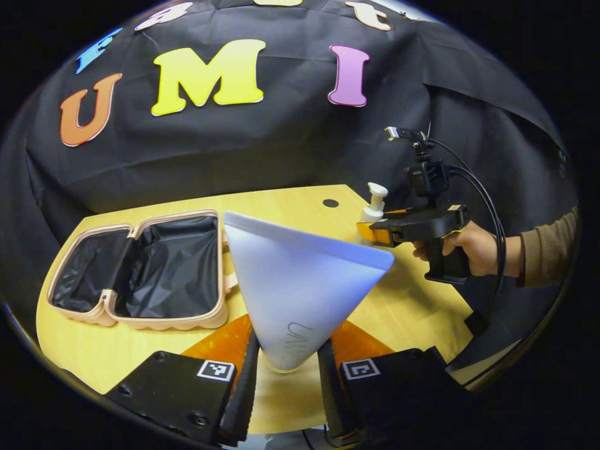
For the yellow wooden table seen at column 411, row 306 versus the small beige suitcase seen at column 167, row 322, closer to the camera is the small beige suitcase.
Along the camera's viewing axis, the white squeeze tube seen at column 299, row 287 is 61 mm out.
Of pixel column 160, row 340 and pixel column 323, row 177, nearest the camera position is pixel column 160, row 340.
Relative to the camera, pixel column 322, row 340 sits at a depth of 77 mm.
Looking through the camera, pixel column 140, row 329 is about 217 mm away.
